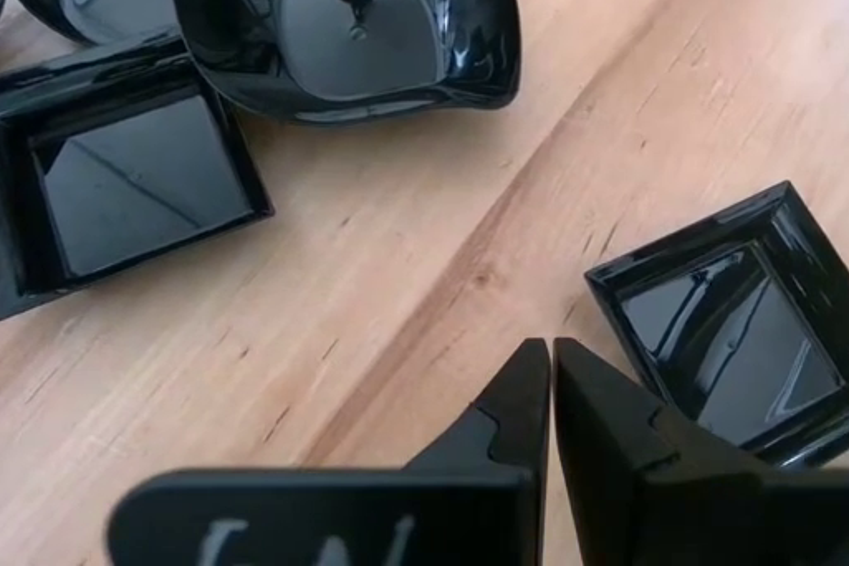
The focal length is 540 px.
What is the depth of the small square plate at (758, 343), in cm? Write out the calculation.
Physical span ≈ 6.5 cm
Edge pixels: (690, 226), (829, 458)
Span in the image = √((829 − 690)² + (458 − 226)²) = 270 px
Depth = focal length × physical span ÷ span in the image = 540 × 6.5 ÷ 270 = 13.0 cm
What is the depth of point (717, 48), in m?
0.171
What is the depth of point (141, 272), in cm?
13.6
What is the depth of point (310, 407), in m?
0.130
